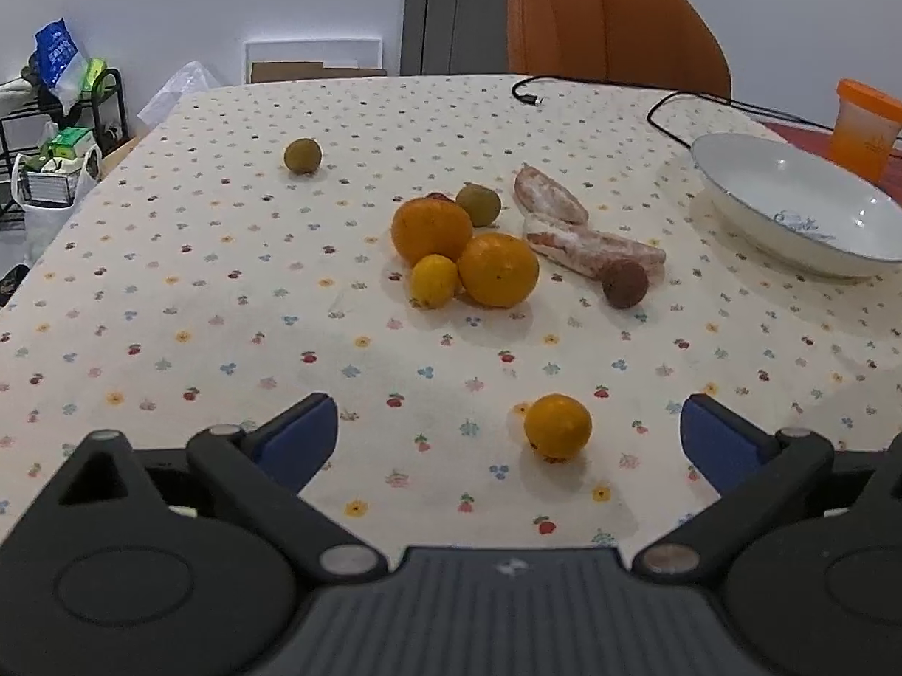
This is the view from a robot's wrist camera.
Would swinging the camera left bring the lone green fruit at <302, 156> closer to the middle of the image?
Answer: yes
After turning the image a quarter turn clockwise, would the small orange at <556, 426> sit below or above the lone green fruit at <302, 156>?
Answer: below
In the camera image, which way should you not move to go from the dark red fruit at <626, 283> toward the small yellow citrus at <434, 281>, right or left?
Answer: right
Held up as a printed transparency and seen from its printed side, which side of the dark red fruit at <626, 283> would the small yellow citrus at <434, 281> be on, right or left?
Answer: left
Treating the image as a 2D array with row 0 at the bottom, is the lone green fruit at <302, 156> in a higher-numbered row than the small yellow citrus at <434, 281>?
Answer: yes
